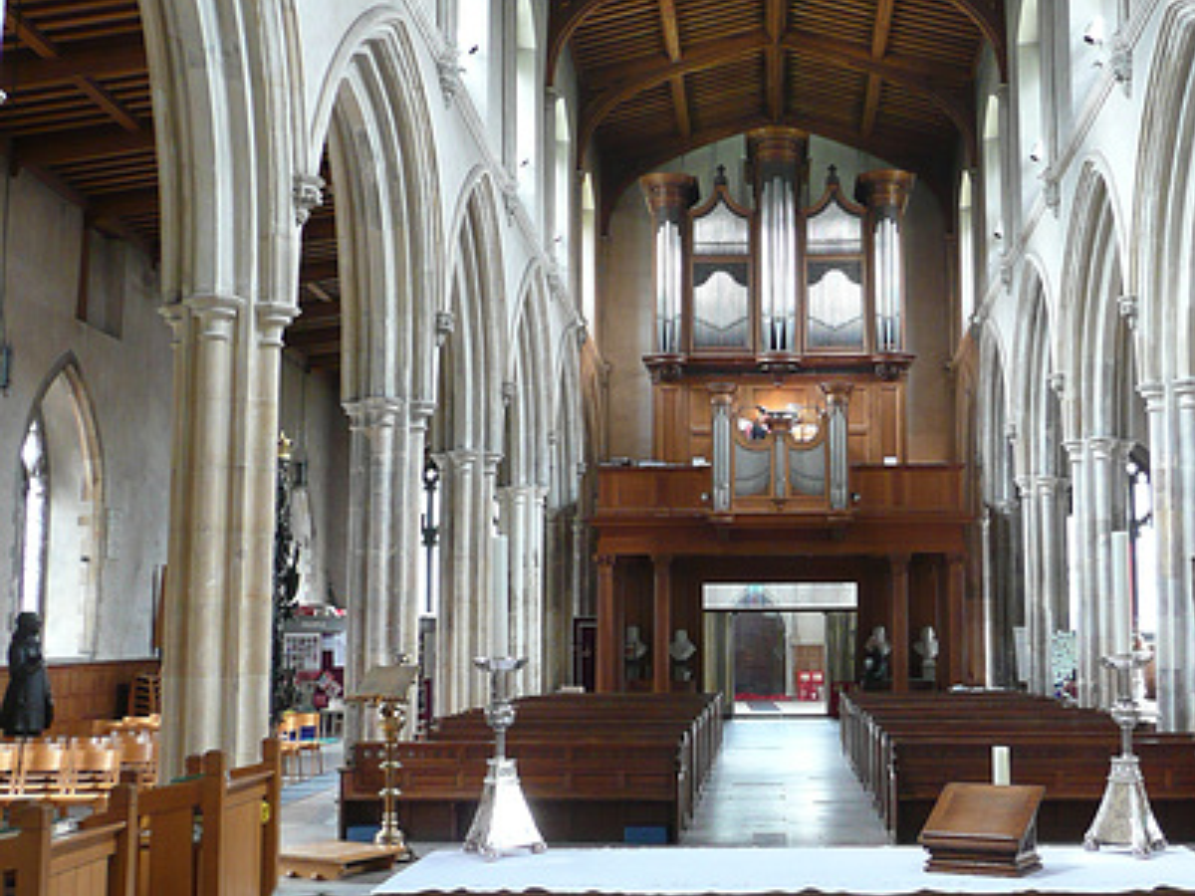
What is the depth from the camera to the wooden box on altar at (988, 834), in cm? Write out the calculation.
Opposite edges: (921, 830), (1037, 830)
True span across the line of sight ≈ 28.3 cm
Apparent span = 1037 − 921 = 116 px
Focal length ≈ 1580 px
Distance = focal length × true span ÷ apparent span = 1580 × 28.3 ÷ 116 = 385.5 cm
